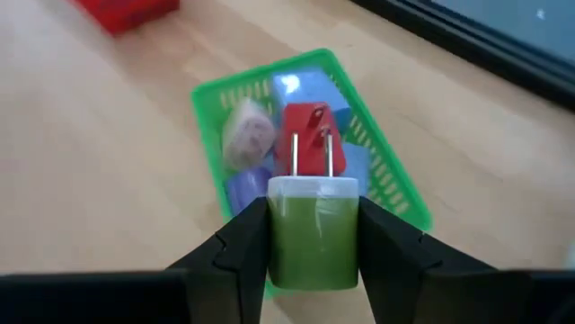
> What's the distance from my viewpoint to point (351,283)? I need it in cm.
9.1
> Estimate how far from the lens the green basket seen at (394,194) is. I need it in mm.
191
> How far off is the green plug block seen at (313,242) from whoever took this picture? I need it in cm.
9.0
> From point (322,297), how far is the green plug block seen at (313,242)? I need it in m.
0.137
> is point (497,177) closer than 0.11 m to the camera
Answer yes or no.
no
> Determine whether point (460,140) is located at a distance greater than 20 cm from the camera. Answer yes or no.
yes
